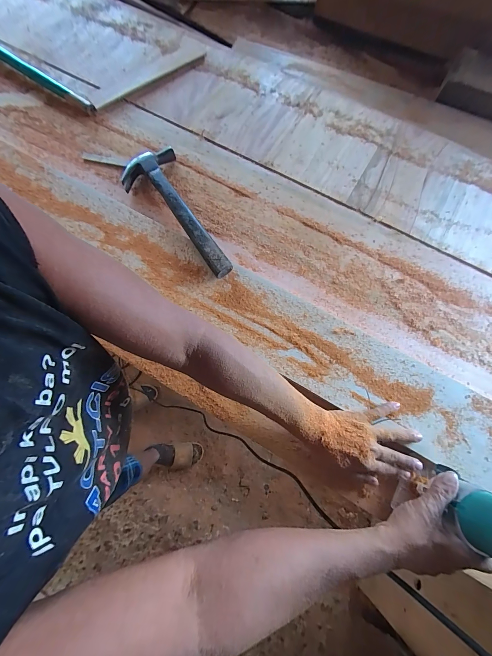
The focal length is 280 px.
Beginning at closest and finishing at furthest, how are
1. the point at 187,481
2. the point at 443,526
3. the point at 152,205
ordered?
the point at 443,526 < the point at 152,205 < the point at 187,481

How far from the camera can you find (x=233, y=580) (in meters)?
0.26

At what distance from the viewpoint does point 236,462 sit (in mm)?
1258

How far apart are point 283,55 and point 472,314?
2.939 feet

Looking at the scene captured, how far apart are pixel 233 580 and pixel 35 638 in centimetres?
15.2

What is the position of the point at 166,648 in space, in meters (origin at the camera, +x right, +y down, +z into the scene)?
(-0.061, 0.244, 0.210)

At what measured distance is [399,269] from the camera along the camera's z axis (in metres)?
0.55

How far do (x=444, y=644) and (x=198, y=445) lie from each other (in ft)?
3.05

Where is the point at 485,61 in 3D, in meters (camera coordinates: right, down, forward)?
(0.663, -0.738, 0.764)

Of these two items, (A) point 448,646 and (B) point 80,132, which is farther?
(A) point 448,646

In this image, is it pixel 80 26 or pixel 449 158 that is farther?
pixel 80 26

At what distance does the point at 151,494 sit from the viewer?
3.769ft

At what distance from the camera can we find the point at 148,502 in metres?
1.13

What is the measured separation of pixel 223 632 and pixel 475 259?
0.70 metres

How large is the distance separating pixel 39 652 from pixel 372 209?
0.73 metres

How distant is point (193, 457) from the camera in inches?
47.23

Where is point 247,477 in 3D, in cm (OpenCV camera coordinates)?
(0.7, 67.5, 124.7)

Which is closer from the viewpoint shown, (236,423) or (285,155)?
(236,423)

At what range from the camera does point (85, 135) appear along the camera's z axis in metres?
0.61

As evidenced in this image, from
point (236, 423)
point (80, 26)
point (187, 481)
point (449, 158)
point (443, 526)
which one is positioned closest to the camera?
point (443, 526)

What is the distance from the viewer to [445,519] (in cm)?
34.4

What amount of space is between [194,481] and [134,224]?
1101 mm

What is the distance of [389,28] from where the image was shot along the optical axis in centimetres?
81.3
